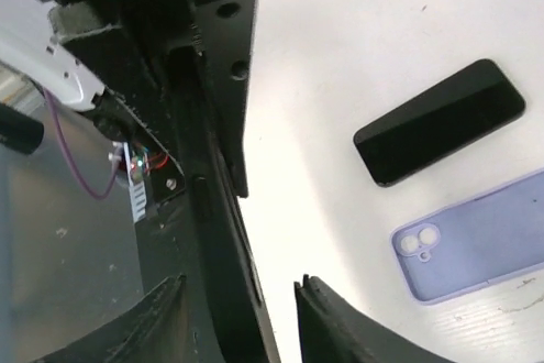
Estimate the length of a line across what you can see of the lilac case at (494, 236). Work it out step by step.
True size: about 7.4 cm
Edges: (479, 196), (510, 277)
Size in pixels = sqrt((510 - 479)^2 + (277 - 196)^2) = 87 px
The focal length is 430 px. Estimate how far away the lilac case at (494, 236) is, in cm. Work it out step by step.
Depth = focal length * true size / size in pixels = 430 * 7.4 / 87 = 36.6 cm
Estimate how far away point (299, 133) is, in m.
0.488
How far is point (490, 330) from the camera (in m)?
0.346
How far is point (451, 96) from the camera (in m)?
0.404
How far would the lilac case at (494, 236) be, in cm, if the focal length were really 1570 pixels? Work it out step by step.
Depth = focal length * true size / size in pixels = 1570 * 7.4 / 87 = 133.5 cm
